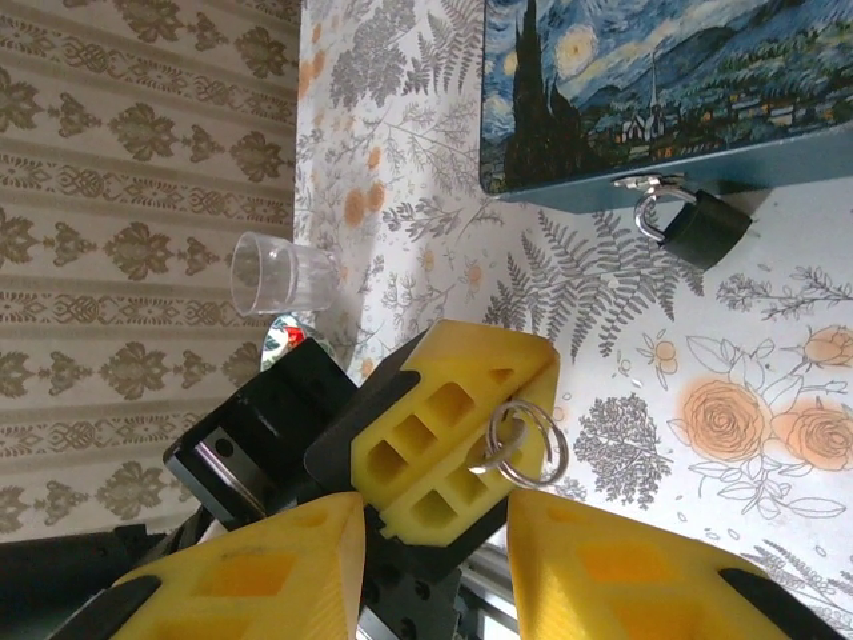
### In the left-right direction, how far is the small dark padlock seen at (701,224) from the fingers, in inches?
Right 4.9 inches.

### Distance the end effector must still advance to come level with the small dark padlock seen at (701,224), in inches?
6.4 inches.

